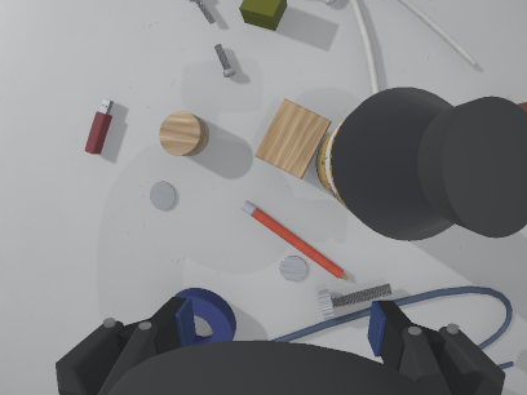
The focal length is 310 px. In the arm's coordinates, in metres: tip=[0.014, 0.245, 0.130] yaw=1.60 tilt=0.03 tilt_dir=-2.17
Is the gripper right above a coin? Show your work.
Coin: at (293, 267)
Spot straight below the gripper: (289, 246)
Error right in the image ≈ 0.004 m
Error up in the image ≈ -0.017 m
Image right, in the arm's axes = (cos(yaw), sin(yaw)) = (cos(1.60), sin(1.60)) = (-0.029, 1.000)
Image up, in the arm's axes = (-sin(yaw), cos(yaw)) = (-1.000, -0.029)
Move = error right × image right + error up × image up = 0.004 × (-0.029, 1.000) + (-0.017) × (-1.000, -0.029) = (0.017, 0.004) m
Goal = tip + move = (0.014, 0.245) + (0.017, 0.004) = (0.031, 0.249) m
Distance to move = √(0.017² + 0.004²) = 0.017 m
Lined up (within 0.02 m)? 0.017 < 0.02, so yes
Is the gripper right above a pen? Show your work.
Pen: at (293, 240)
Spot straight below the gripper: (289, 246)
Error right in the image ≈ 0.003 m
Error up in the image ≈ 0.007 m
Image right, in the arm's axes = (cos(yaw), sin(yaw)) = (cos(1.60), sin(1.60)) = (-0.029, 1.000)
Image up, in the arm's axes = (-sin(yaw), cos(yaw)) = (-1.000, -0.029)
Move = error right × image right + error up × image up = 0.003 × (-0.029, 1.000) + 0.007 × (-1.000, -0.029) = (-0.007, 0.003) m
Goal = tip + move = (0.014, 0.245) + (-0.007, 0.003) = (0.007, 0.248) m
Distance to move = √((-0.007)² + 0.003²) = 0.008 m
Lined up (within 0.02 m)? 0.008 < 0.02, so yes
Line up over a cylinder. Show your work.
Cylinder: at (184, 134)
Spot straight below the gripper: (289, 246)
Error right in the image ≈ -0.075 m
Error up in the image ≈ 0.086 m
Image right, in the arm's axes = (cos(yaw), sin(yaw)) = (cos(1.60), sin(1.60)) = (-0.029, 1.000)
Image up, in the arm's axes = (-sin(yaw), cos(yaw)) = (-1.000, -0.029)
Move = error right × image right + error up × image up = -0.075 × (-0.029, 1.000) + 0.086 × (-1.000, -0.029) = (-0.084, -0.077) m
Goal = tip + move = (0.014, 0.245) + (-0.084, -0.077) = (-0.070, 0.168) m
Distance to move = √((-0.084)² + (-0.077)²) = 0.114 m
Lined up before moving (within 0.02 m)? 0.114 ≥ 0.02, so no
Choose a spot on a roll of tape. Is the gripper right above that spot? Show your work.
Roll of tape: at (212, 314)
Spot straight below the gripper: (289, 246)
Error right in the image ≈ -0.062 m
Error up in the image ≈ -0.053 m
Image right, in the arm's axes = (cos(yaw), sin(yaw)) = (cos(1.60), sin(1.60)) = (-0.029, 1.000)
Image up, in the arm's axes = (-sin(yaw), cos(yaw)) = (-1.000, -0.029)
Move = error right × image right + error up × image up = -0.062 × (-0.029, 1.000) + (-0.053) × (-1.000, -0.029) = (0.055, -0.060) m
Goal = tip + move = (0.014, 0.245) + (0.055, -0.060) = (0.069, 0.185) m
Distance to move = √(0.055² + (-0.060)²) = 0.081 m
Lined up (within 0.02 m)? 0.081 ≥ 0.02, so no
